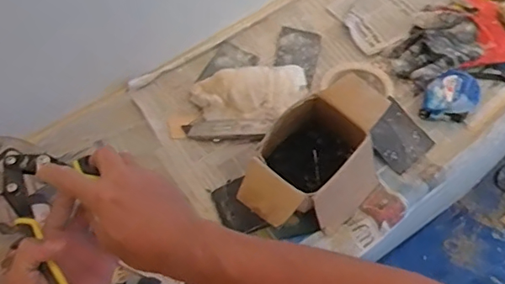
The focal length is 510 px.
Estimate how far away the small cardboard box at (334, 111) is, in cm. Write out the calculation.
Edges: (376, 90), (270, 224)
Real size ≈ 23.4 cm
Size in pixels = √((376 − 270)² + (224 − 90)²) = 171 px
Distance from the camera = focal length × real size ÷ size in pixels = 510 × 23.4 ÷ 171 = 69.8 cm
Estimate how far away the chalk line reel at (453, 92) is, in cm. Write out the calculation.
Edges: (423, 95), (480, 95)
Real size ≈ 8.6 cm
Size in pixels = 480 − 423 = 57 px
Distance from the camera = focal length × real size ÷ size in pixels = 510 × 8.6 ÷ 57 = 76.9 cm
